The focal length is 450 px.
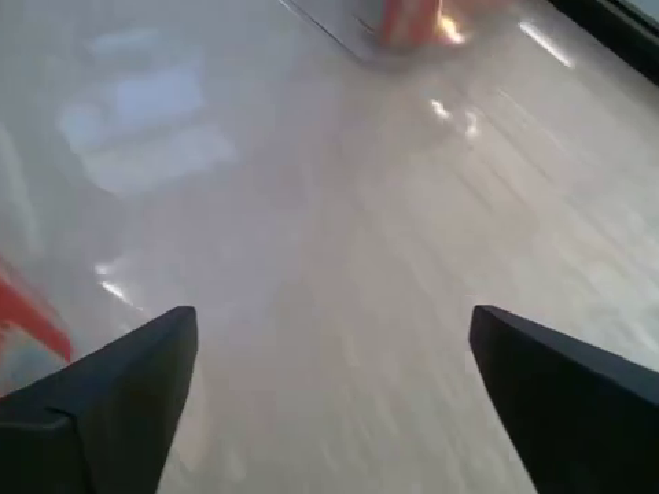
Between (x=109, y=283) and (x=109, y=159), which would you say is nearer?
(x=109, y=283)

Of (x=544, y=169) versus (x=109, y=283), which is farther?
(x=544, y=169)

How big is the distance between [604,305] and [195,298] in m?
0.176

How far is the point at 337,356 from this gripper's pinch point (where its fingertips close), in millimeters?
68

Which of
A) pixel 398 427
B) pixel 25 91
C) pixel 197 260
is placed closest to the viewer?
pixel 398 427

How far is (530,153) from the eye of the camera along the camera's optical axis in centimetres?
24.4

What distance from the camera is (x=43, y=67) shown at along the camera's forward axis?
23.2 cm

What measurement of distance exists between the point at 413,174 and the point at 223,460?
0.154 m

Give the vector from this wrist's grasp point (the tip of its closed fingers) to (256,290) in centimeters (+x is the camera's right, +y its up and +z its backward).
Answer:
(-3.3, 0.1, -7.3)

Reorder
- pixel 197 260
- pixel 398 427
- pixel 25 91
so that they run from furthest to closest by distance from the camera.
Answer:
1. pixel 25 91
2. pixel 197 260
3. pixel 398 427

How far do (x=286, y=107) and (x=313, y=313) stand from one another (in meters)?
0.118

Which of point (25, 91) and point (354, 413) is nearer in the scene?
point (354, 413)

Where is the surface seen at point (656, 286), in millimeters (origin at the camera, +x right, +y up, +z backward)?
(147, -18, -211)

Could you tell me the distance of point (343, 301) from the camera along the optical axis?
186mm

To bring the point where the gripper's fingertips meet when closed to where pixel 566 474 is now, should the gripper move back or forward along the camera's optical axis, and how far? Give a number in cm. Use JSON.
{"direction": "back", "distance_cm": 3.2}

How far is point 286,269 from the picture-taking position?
0.190 metres

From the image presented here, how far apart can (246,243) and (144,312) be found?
0.166 ft

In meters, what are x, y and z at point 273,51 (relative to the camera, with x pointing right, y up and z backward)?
(-0.033, 0.116, -0.261)

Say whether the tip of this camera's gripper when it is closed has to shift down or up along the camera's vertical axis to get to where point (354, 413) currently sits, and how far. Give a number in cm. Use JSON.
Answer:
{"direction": "down", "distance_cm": 4.2}

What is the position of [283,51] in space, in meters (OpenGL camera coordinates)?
(-0.028, 0.116, -0.262)

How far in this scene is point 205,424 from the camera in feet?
0.505

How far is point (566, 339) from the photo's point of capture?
8.8 cm

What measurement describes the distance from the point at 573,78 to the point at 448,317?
0.624 feet

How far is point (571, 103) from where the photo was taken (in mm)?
270

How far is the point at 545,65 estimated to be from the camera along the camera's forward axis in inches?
11.23

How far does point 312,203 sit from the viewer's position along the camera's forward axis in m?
0.209
